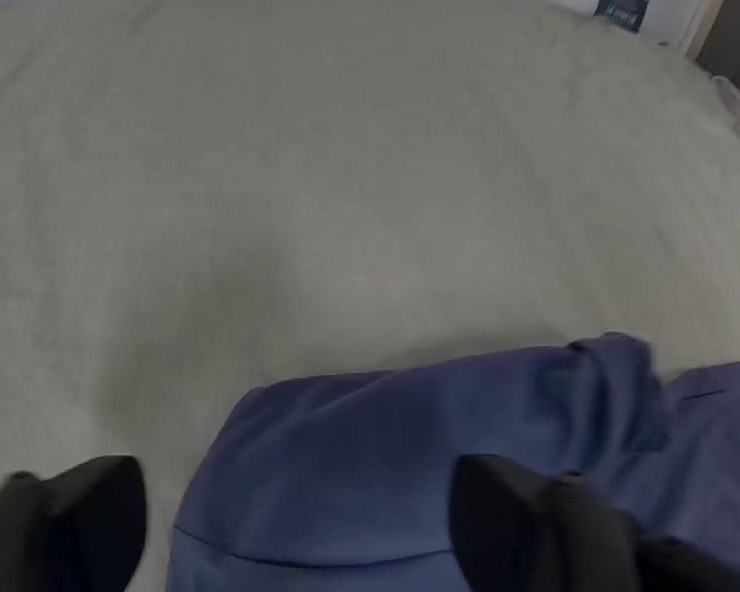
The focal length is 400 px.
From the look of it, the surface at 199,538 is 13.6 centimetres from the camera.
From the camera's viewpoint, the closer of the surface at 436,122 and the surface at 153,162 is the surface at 153,162.
Of the surface at 139,176 and the surface at 605,117, the camera is closer to the surface at 139,176.
The vector from the surface at 436,122 to the surface at 462,152 has a length of 4.0 centimetres.
From the viewpoint of this photo, the surface at 260,291 is 20.1 centimetres away.
